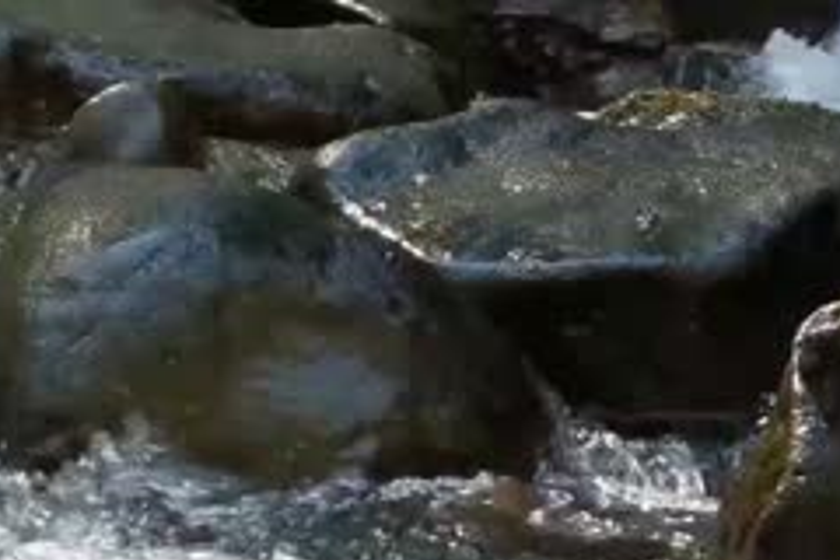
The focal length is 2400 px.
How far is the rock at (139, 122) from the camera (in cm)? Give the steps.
Edge pixels: (62, 132), (200, 136)
Real size ≈ 40.1 cm
Size in pixels = sqrt((200 - 62)^2 + (136 - 132)^2) = 138 px
Depth = focal length * real size / size in pixels = 2400 * 40.1 / 138 = 697.4 cm
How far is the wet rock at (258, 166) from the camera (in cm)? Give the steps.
Edge pixels: (204, 149), (311, 164)
Real size ≈ 33.9 cm
Size in pixels = sqrt((311 - 204)^2 + (164 - 149)^2) = 108 px
Depth = focal length * real size / size in pixels = 2400 * 33.9 / 108 = 753.3 cm
